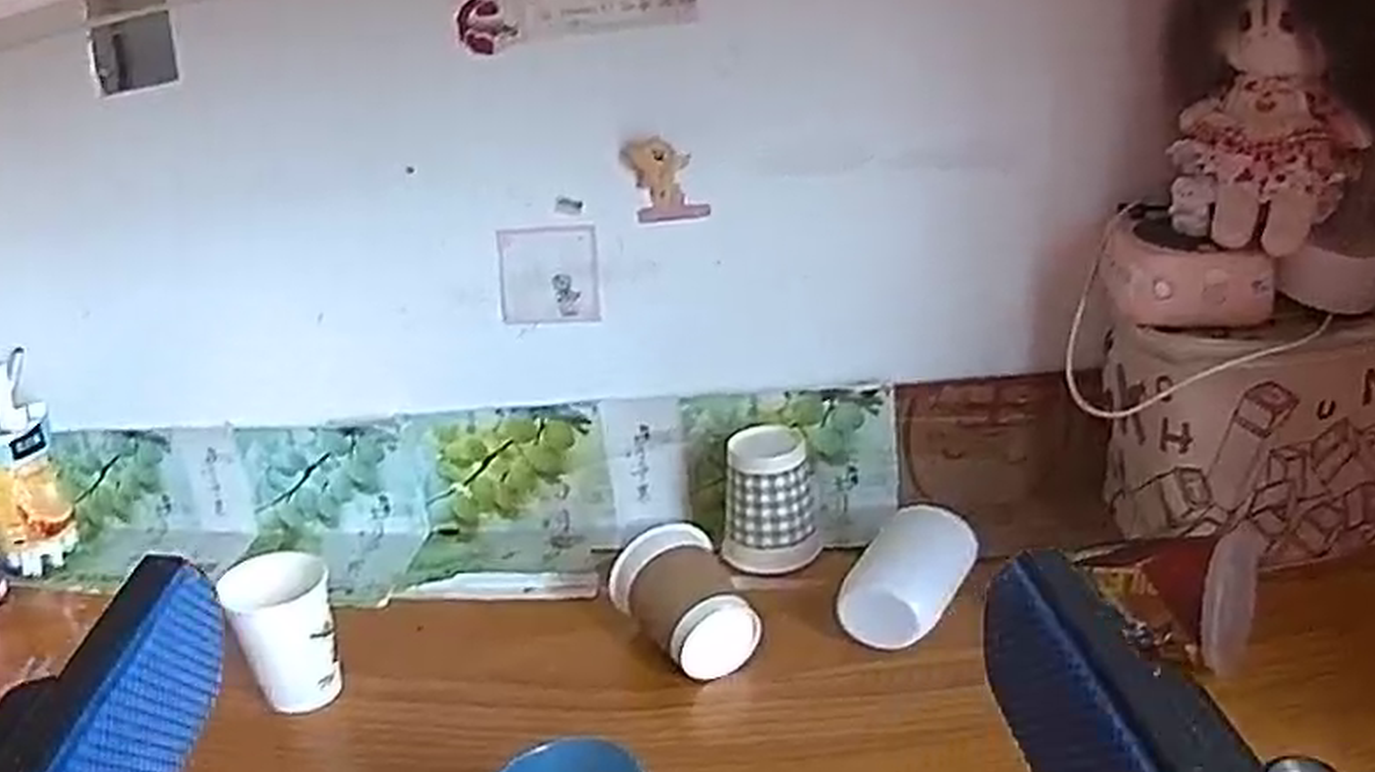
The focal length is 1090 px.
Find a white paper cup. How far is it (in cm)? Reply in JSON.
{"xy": [280, 632], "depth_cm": 60.0}
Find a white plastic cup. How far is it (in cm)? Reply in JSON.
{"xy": [904, 575], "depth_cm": 60.5}
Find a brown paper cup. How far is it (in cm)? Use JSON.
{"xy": [684, 597], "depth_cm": 61.4}
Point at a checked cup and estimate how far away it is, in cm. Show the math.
Pixel: (772, 496)
Edges: (772, 424), (772, 577)
Size in the image = 577 - 424 = 153 px
Actual size ≈ 10.6 cm
Depth = focal length * actual size / size in the image = 1090 * 10.6 / 153 = 75.5 cm
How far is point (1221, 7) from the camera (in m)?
0.592
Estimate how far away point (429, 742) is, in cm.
58.3
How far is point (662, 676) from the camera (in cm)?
62.6
